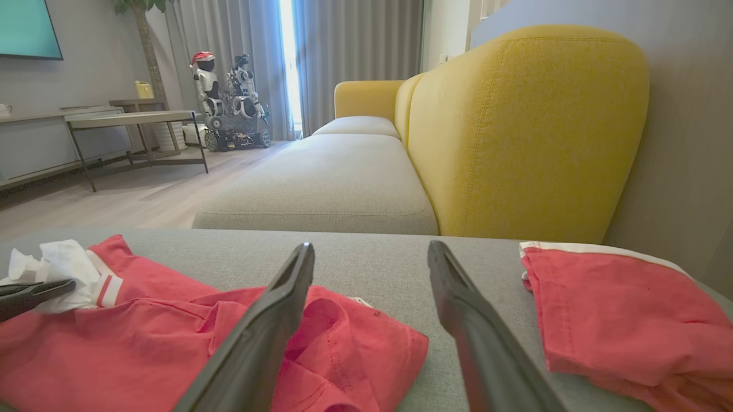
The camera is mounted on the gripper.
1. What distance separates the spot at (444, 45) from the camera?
It's 2.04 metres away.
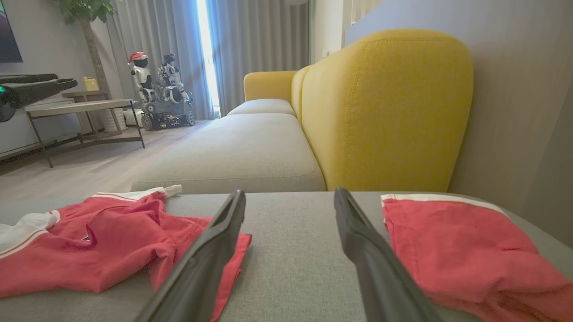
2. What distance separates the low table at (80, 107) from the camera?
It's 1.63 metres away.
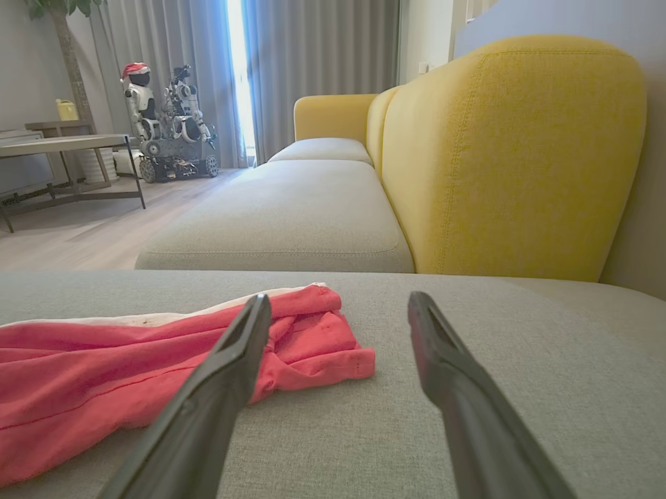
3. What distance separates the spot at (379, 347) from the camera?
It's 0.29 metres away.
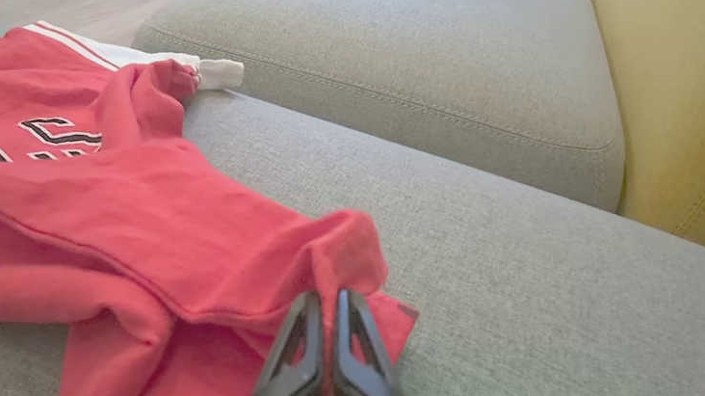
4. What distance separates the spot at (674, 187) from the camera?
It's 0.43 metres away.
